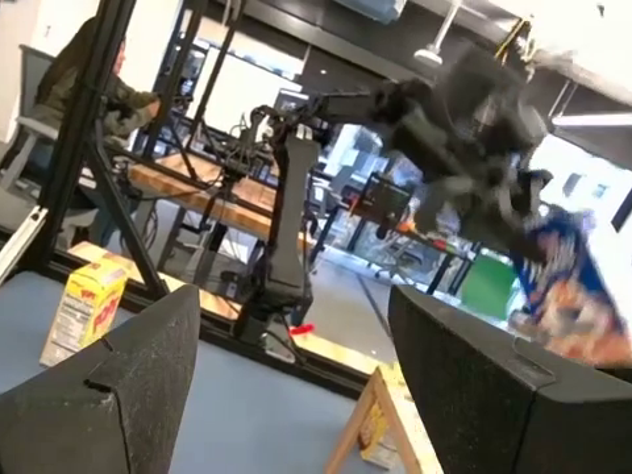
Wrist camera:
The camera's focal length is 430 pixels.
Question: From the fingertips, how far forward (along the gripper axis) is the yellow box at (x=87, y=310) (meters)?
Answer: Around 0.317 meters to go.

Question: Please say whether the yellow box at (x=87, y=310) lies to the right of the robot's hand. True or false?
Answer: False.

